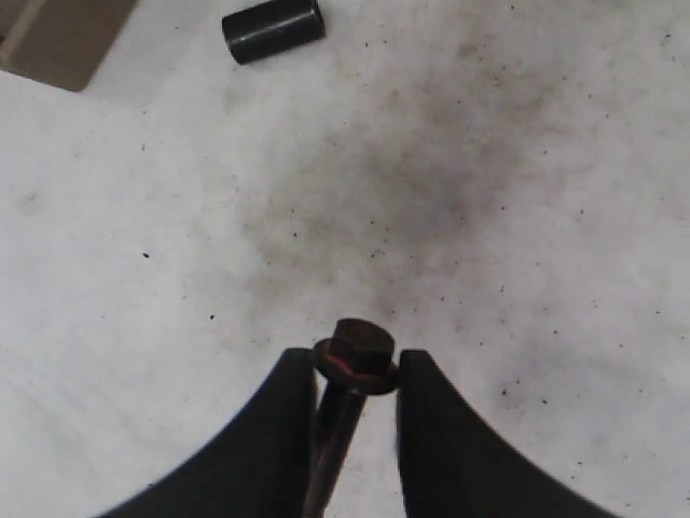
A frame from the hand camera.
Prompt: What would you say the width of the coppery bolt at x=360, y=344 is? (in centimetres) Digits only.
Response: 1.3

